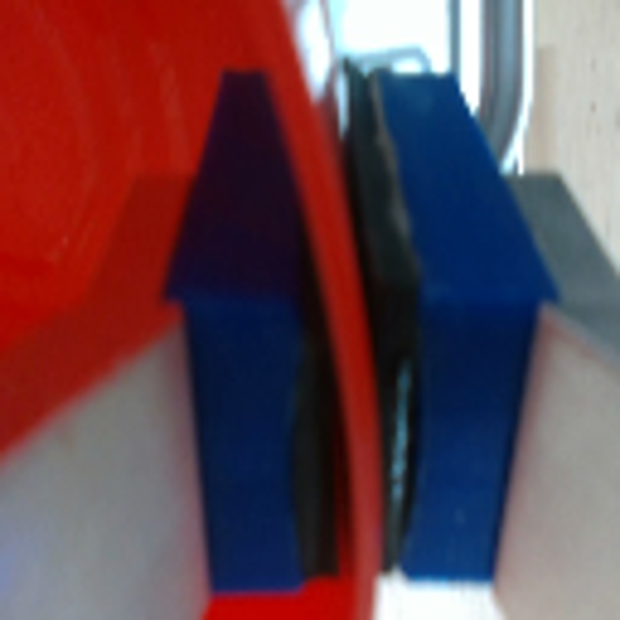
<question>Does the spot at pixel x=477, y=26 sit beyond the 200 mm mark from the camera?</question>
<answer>Yep</answer>
